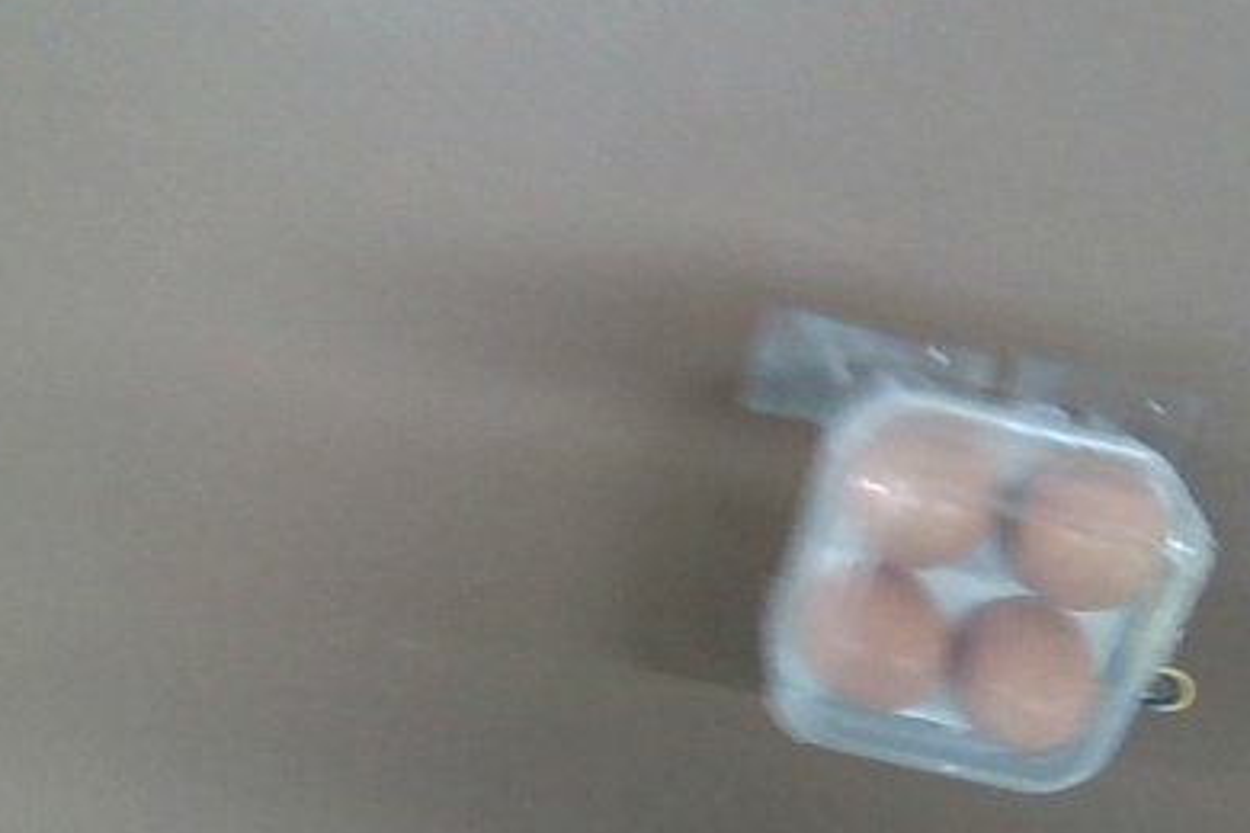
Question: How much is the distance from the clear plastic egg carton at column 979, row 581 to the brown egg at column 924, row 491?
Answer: ~42 mm

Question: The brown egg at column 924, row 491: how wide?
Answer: Somewhere near 39 mm.

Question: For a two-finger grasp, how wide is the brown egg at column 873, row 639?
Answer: 43 mm or so.

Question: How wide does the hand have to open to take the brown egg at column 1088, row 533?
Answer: 38 mm, roughly.

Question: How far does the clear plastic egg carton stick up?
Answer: It stands 57 mm high.

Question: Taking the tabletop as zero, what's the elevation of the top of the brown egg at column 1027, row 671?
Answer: It reaches 50 mm.

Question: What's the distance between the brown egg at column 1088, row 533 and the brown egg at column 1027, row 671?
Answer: Roughly 46 mm.

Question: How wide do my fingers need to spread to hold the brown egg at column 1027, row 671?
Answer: Just about 39 mm.

